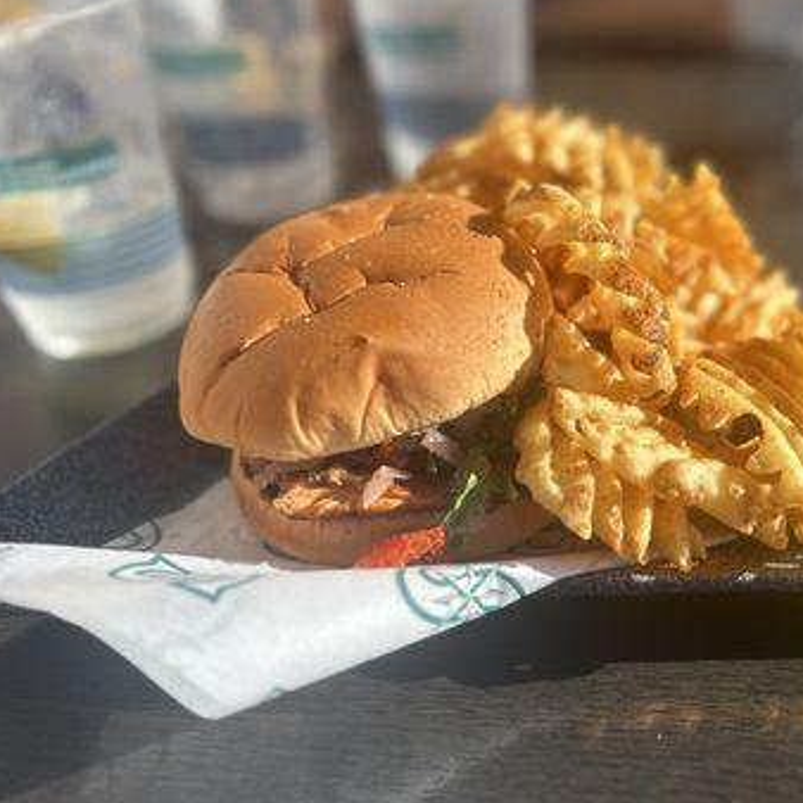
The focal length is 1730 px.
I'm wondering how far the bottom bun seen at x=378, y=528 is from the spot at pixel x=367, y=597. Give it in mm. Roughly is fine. 40
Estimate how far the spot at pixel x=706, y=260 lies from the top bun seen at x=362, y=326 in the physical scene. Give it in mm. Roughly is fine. 154
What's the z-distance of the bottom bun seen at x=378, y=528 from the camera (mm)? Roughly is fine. 512
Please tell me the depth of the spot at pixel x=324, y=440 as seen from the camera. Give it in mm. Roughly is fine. 496
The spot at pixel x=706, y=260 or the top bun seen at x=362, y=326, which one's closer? top bun seen at x=362, y=326
